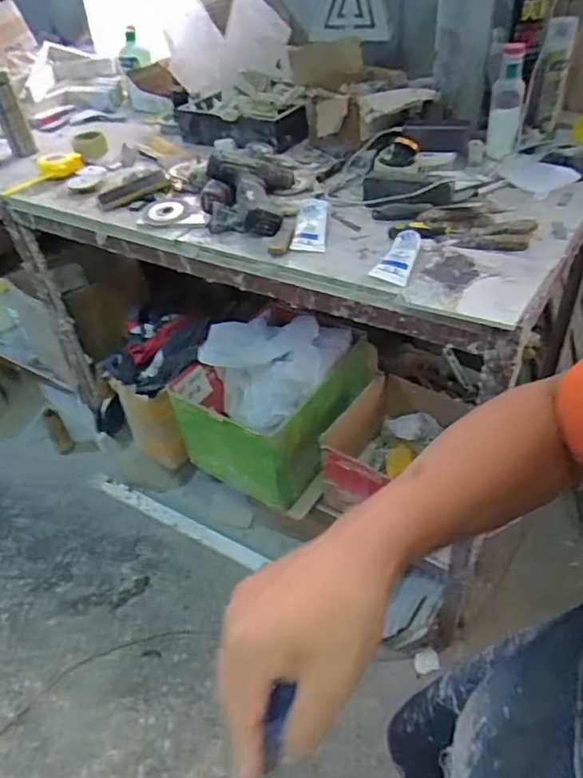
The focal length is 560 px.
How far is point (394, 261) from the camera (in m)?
0.92
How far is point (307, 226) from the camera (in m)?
1.05
